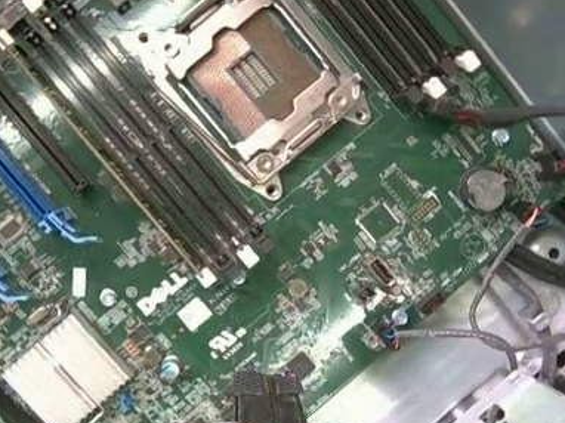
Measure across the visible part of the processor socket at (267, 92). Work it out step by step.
Real size ≈ 8.3 cm
Opposite edges: (195, 9), (311, 143)
Apparent size = √((311 - 195)² + (143 - 9)²) = 177 px
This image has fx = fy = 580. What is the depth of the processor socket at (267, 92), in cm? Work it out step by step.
Depth = focal length · real size / apparent size = 580 · 8.3 / 177 = 27.2 cm
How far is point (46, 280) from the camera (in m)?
0.278
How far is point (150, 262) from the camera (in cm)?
28.0
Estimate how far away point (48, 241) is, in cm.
27.7
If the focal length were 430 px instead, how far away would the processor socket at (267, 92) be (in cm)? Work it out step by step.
Depth = focal length · real size / apparent size = 430 · 8.3 / 177 = 20.2 cm
